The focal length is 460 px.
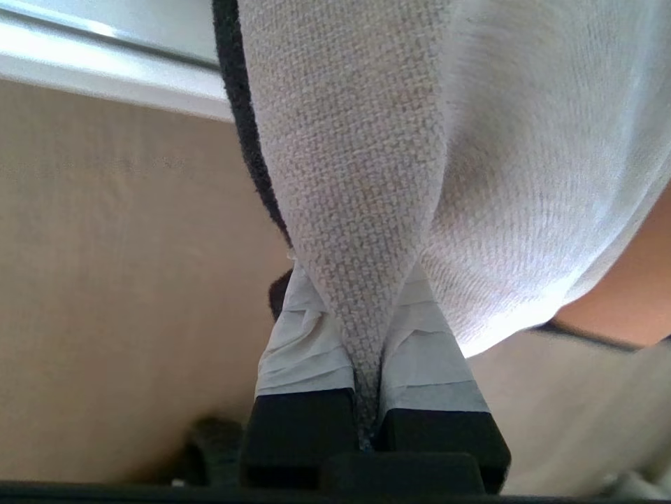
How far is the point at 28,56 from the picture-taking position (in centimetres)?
23.7

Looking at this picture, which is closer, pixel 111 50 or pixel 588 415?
pixel 111 50

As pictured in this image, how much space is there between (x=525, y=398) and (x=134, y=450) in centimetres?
83.5

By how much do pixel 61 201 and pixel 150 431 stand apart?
29.1 cm

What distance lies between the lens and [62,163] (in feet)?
1.061

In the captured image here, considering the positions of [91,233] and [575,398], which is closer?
[91,233]

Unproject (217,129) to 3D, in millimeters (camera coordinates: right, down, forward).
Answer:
(-98, -102, 373)

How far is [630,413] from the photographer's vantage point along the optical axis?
151.3cm

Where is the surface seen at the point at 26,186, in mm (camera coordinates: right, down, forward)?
(-225, -48, 319)

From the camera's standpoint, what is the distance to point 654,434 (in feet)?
6.025

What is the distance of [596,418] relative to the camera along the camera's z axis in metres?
1.366

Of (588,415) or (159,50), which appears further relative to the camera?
(588,415)

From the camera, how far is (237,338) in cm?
49.7

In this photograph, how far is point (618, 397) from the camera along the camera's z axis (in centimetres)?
135.9

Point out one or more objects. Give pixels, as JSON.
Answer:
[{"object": "cushion", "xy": [363, 139]}]

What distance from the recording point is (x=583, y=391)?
47.01 inches

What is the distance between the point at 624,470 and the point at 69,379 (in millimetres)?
2242

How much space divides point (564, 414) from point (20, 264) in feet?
4.217
